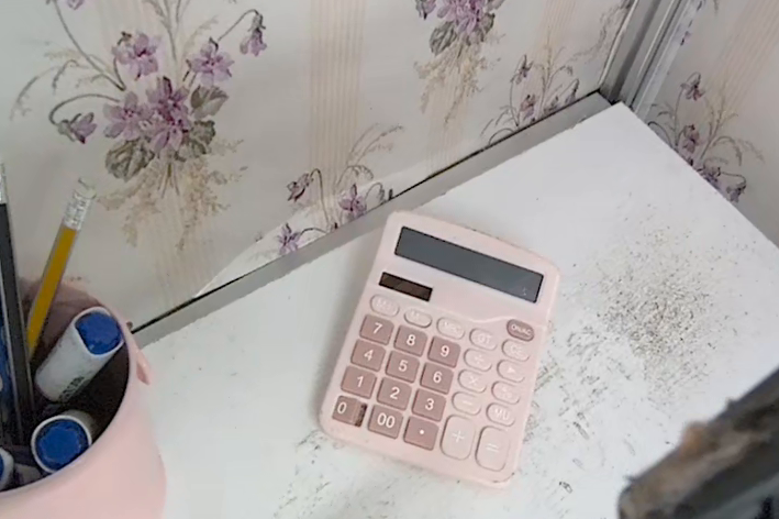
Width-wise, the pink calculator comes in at 0.12 m.
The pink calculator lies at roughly 0.44 m from the camera.
